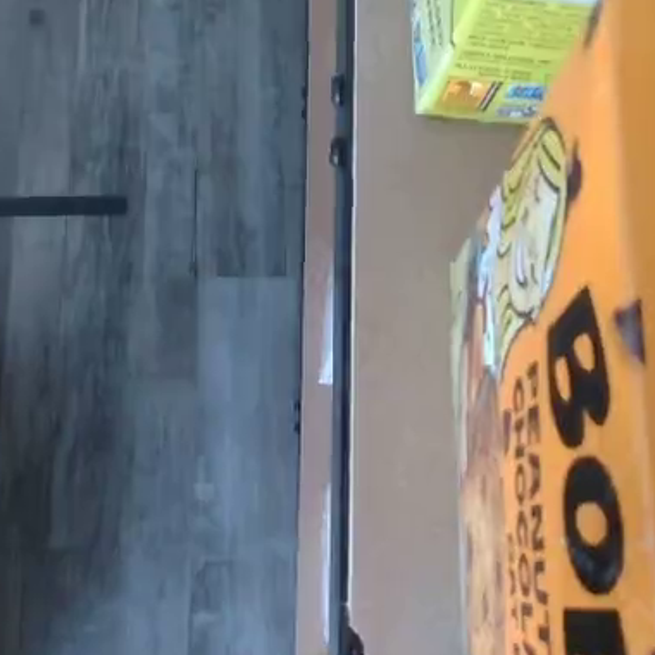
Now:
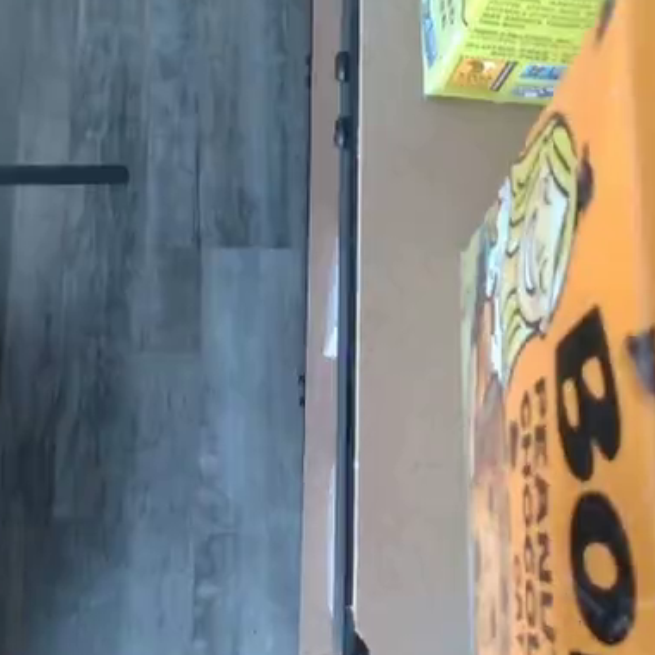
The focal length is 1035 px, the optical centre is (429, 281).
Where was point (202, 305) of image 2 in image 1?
[199, 334]
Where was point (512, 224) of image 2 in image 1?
[504, 227]
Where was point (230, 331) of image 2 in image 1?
[226, 359]
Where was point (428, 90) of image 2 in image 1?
[418, 109]
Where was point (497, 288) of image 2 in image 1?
[489, 288]
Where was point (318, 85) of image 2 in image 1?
[313, 112]
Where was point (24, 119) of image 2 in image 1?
[25, 152]
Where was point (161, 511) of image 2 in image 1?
[157, 538]
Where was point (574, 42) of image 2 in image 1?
[555, 62]
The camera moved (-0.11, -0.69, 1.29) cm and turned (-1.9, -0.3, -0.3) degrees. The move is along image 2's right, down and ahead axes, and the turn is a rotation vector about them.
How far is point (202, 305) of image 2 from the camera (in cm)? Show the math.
Same point in image 1: (199, 334)
Lens distortion: small
Corrected for the turn = (199, 334) rotated by (1.9, 0.3, 0.3) degrees = (205, 298)
Disparity in y = 298 - 305 = -7 px, too small to triangulate
Estimated depth: about 96.9 cm
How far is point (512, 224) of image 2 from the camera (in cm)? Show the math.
Same point in image 1: (504, 227)
Lens distortion: small
Corrected for the turn = (504, 227) rotated by (1.9, 0.3, 0.3) degrees = (510, 193)
Disparity in y = 193 - 224 = -31 px
Pixels from centre = 193 - 281 = -88 px
Depth = (focal length * move down - pixels from centre * move ahead) / disparity = (1035 * (-0.69) - (-88) * 1.29) / (-31) = (-714.15 - (-113.52)) / (-31) = -600.63 / (-31) = 19.4 cm
